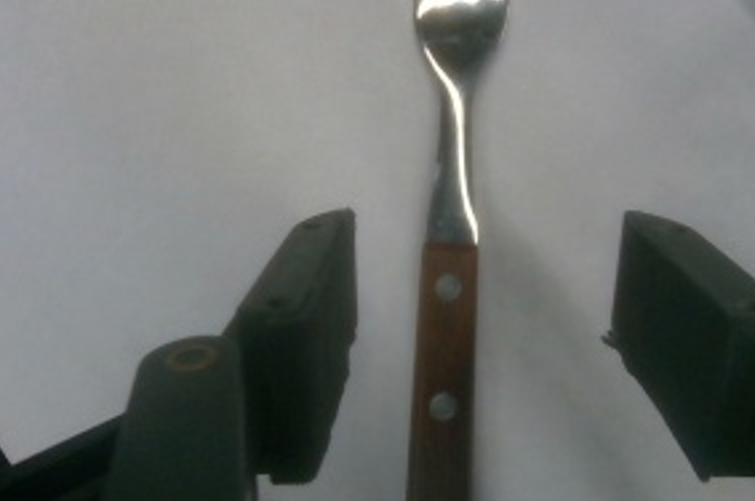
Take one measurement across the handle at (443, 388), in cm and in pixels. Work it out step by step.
True size ≈ 1.3 cm
Edges: (415, 387), (471, 389)
Size in pixels = √((471 - 415)² + (389 - 387)²) = 56 px
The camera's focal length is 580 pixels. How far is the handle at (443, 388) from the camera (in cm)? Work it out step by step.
Distance = focal length · true size / size in pixels = 580 · 1.3 / 56 = 13.5 cm
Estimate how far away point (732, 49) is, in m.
0.147
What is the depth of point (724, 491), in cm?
13.8
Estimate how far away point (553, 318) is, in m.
0.143
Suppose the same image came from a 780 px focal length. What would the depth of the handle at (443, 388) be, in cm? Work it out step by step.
Distance = focal length · true size / size in pixels = 780 · 1.3 / 56 = 18.1 cm
